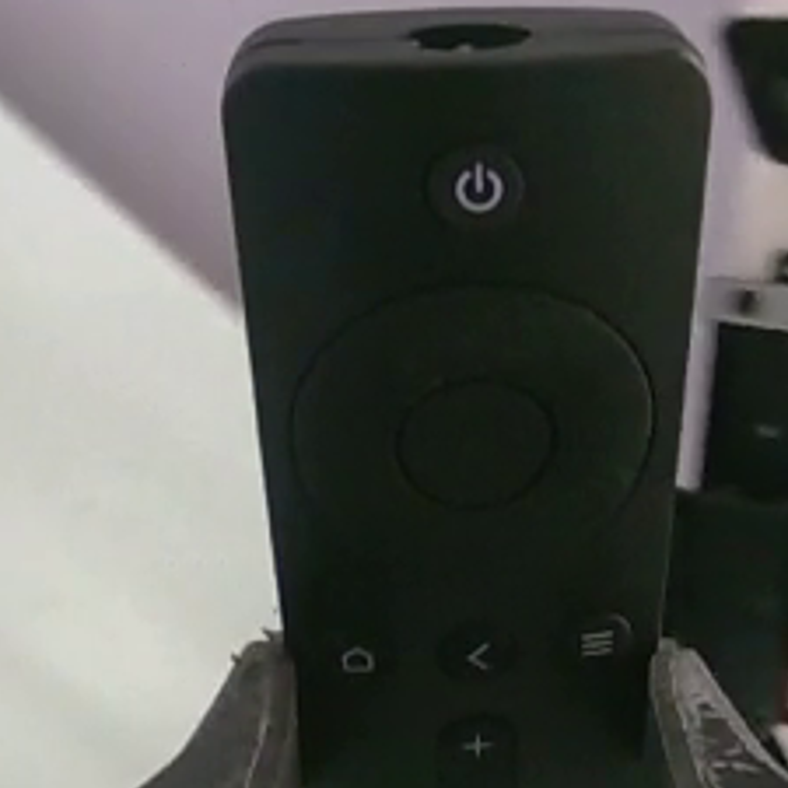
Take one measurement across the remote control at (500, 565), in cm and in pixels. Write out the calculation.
Actual size ≈ 3.9 cm
Edges: (278, 565), (663, 565)
Size in the image = 663 - 278 = 385 px
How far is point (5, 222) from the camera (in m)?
0.657
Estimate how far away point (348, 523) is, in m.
0.132
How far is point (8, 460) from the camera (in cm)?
56.3
